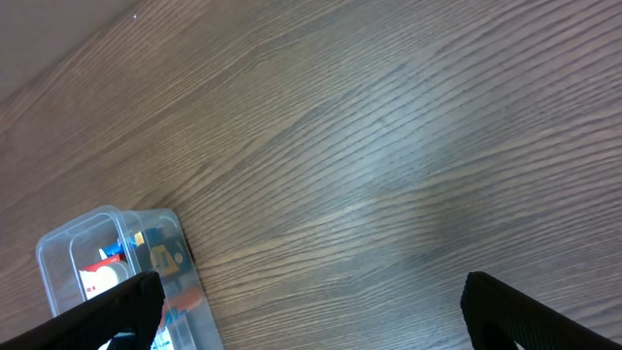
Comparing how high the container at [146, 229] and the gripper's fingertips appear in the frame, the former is higher.
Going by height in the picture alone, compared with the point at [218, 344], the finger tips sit higher.
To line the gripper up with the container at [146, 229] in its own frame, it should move 18.8 centimeters left and 13.7 centimeters down.
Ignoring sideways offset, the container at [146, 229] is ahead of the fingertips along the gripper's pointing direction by 22.8 centimeters.
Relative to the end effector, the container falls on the left.
